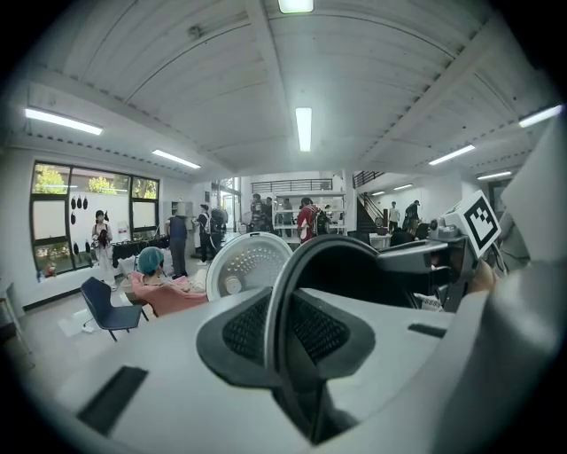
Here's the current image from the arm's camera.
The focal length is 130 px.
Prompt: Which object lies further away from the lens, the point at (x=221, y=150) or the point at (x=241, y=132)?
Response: the point at (x=221, y=150)

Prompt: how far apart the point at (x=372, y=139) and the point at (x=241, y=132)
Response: 8.6 feet

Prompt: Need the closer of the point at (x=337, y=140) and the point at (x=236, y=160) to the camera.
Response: the point at (x=337, y=140)

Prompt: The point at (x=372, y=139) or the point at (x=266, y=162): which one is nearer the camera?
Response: the point at (x=372, y=139)

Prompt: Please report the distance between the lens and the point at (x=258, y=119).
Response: 5.9 feet

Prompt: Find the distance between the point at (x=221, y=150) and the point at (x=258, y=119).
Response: 4.4 feet

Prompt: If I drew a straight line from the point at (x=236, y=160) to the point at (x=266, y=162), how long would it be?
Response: 2.6 feet

